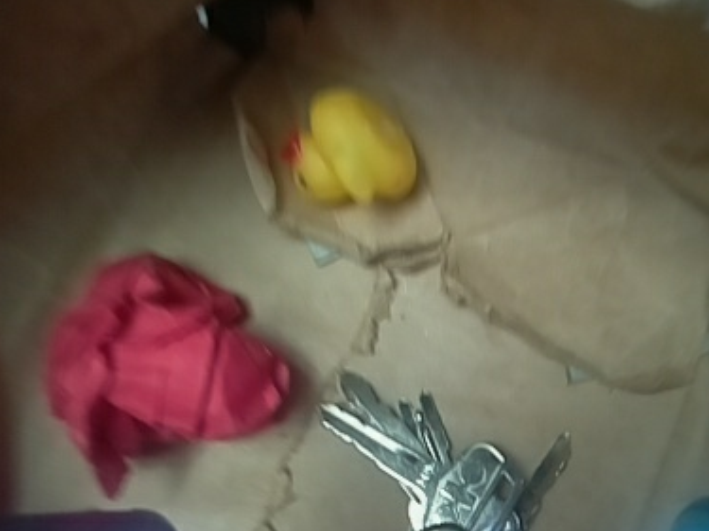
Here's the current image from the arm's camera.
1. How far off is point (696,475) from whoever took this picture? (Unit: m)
0.150 m
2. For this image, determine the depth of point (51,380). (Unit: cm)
13.3 cm
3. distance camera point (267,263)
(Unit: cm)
18.4 cm
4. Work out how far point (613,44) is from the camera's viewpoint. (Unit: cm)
15.8 cm
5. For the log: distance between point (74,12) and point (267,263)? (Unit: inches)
3.2 in
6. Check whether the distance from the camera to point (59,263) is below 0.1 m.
Nope
